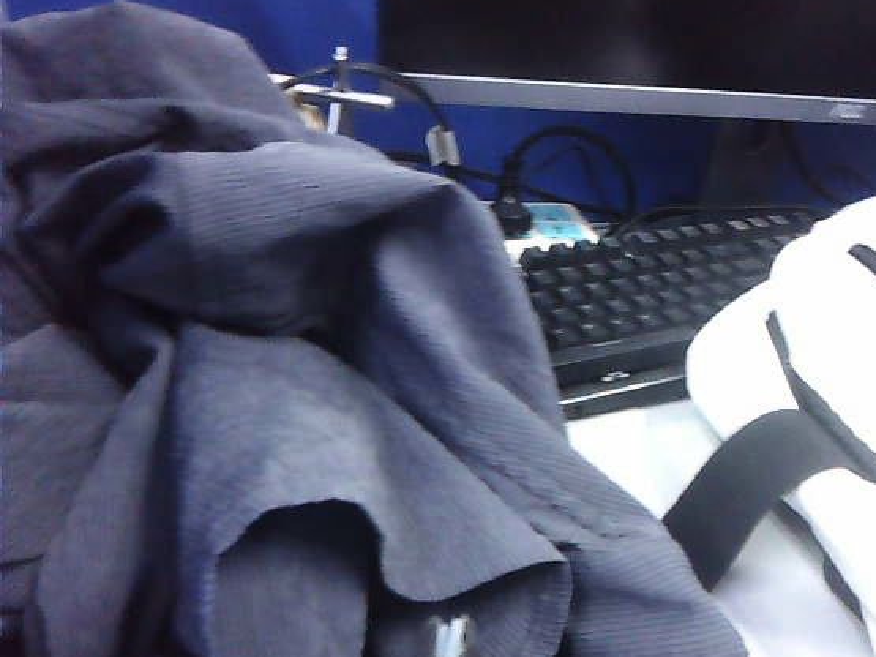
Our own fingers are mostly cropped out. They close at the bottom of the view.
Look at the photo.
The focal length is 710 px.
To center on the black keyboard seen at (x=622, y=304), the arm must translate right.
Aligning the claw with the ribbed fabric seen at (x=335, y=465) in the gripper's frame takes 0.04 m to the left and 0.03 m down.
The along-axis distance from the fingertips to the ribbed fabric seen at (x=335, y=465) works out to 0.07 m.
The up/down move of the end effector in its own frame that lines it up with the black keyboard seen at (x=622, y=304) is 0.10 m down.
